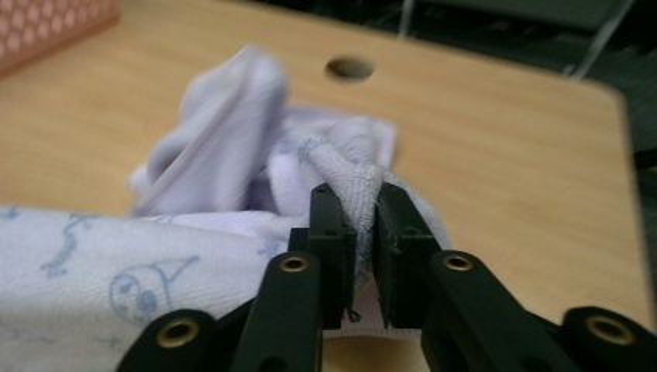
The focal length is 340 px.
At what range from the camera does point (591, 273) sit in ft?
0.671

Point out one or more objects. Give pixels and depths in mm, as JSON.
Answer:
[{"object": "towel", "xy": [216, 155], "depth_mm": 172}]

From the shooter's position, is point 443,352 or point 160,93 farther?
point 160,93

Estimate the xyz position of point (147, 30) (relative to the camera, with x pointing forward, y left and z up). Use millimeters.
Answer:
(397, 214, 185)

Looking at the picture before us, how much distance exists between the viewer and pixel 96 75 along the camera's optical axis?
0.335m

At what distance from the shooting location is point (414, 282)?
0.076 meters

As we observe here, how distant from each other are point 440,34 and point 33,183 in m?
1.843

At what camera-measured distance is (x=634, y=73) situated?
1.483 metres

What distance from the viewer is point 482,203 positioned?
0.779 feet

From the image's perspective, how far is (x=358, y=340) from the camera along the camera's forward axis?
0.590 ft

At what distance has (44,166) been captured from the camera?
25.4 centimetres

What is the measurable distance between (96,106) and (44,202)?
0.111m

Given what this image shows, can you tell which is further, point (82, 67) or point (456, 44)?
point (456, 44)

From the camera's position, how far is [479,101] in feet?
1.028

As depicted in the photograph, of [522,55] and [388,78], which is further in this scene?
[522,55]

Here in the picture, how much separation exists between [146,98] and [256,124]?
193 mm

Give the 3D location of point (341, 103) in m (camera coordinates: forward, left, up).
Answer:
(0.309, -0.013, 0.076)
